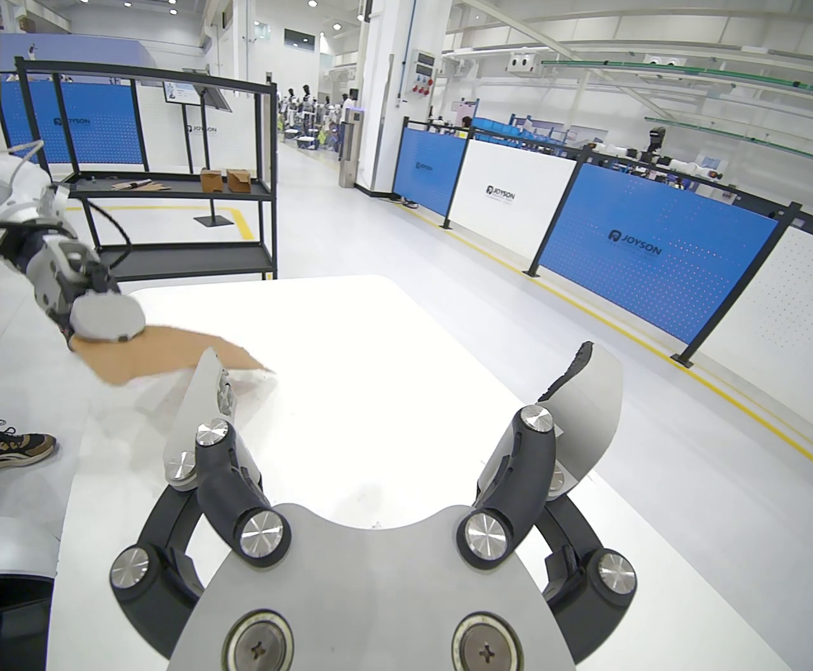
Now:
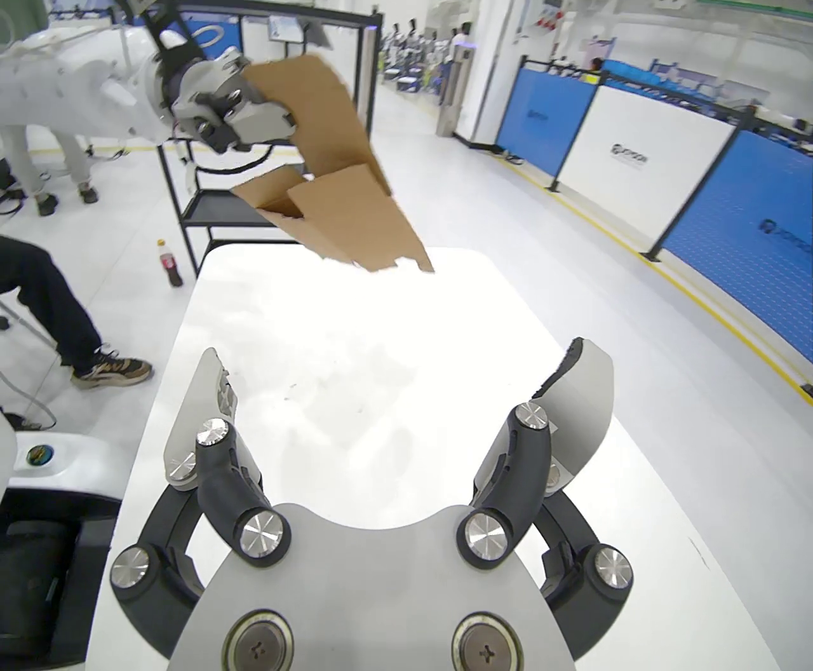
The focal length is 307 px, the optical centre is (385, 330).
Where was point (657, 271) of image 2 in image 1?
[539, 284]
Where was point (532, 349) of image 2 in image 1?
[436, 345]
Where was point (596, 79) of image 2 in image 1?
[466, 134]
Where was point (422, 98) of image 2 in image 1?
[322, 155]
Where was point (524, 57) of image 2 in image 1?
[406, 118]
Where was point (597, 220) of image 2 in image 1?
[487, 248]
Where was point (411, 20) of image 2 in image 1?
[305, 86]
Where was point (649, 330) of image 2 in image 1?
[542, 332]
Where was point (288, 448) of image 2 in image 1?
hidden
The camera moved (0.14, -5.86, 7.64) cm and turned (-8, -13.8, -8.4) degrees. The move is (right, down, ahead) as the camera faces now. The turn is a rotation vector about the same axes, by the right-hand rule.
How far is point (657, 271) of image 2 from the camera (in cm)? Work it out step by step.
In image 1: (539, 284)
Lens distortion: too large to triangulate
Estimated depth ~ 223.4 cm
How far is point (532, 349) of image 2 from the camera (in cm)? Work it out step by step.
In image 1: (436, 345)
Lens distortion: small
Without the rotation = (436, 345) rotated by (8, 13.8, 8.4) degrees = (517, 315)
Shift in y = 315 - 349 = -34 px
Pixels from centre = 315 - 330 = -15 px
Depth = (focal length * move down - pixels from centre * move ahead) / shift = (307 * (-5.86) - (-15) * 7.64) / (-34) = (-1799.02 - (-114.6)) / (-34) = -1684.42 / (-34) = 49.5 cm
